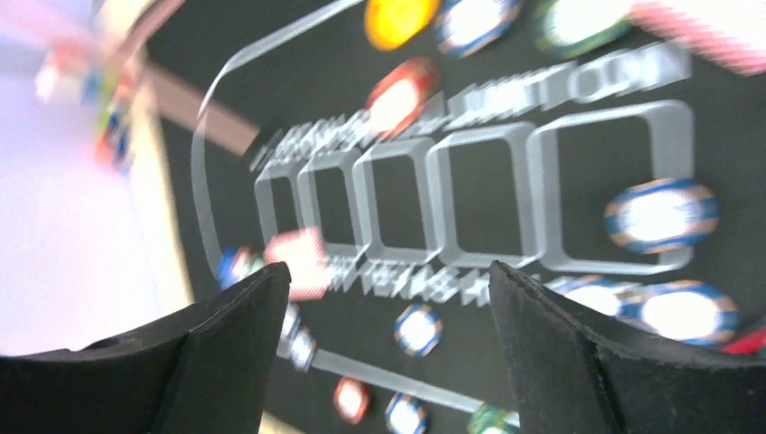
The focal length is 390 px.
the red-backed card located at (296, 249) forward offset from fingertips along the approach axis ... 7 inches
the red-backed card located at (296, 249) left/right of gripper ... left
